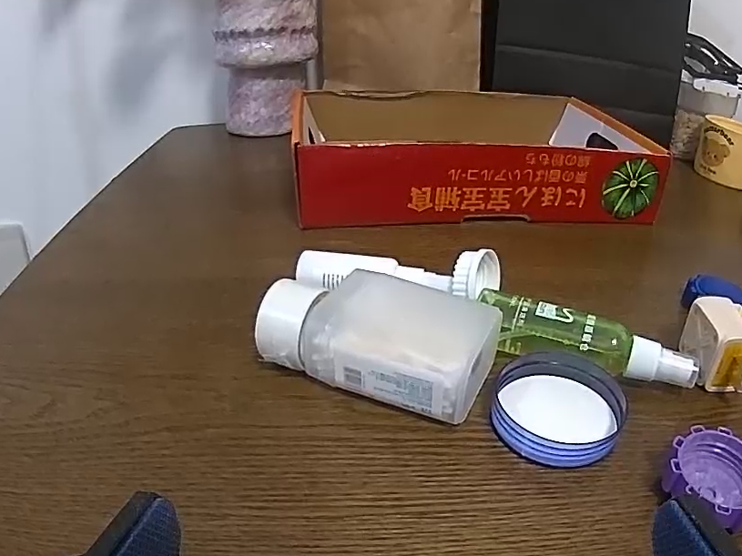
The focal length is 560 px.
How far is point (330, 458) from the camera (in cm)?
24.2
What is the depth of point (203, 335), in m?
0.311
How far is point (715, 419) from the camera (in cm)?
27.0
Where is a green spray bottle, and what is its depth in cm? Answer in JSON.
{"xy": [532, 324], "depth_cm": 28.7}
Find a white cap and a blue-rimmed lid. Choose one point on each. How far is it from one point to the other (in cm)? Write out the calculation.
White cap: pixel (289, 299), depth ≈ 26.8 cm
Blue-rimmed lid: pixel (556, 409), depth ≈ 26.9 cm
Gap across the image ≈ 14.2 cm
Depth gap = 26.9 − 26.8 = 0.1 cm
Total distance = √(gap across the image² + depth gap²) = √(14.2² + 0.1²) = 14.2 cm
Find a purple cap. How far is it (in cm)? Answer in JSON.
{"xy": [718, 468], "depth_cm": 22.6}
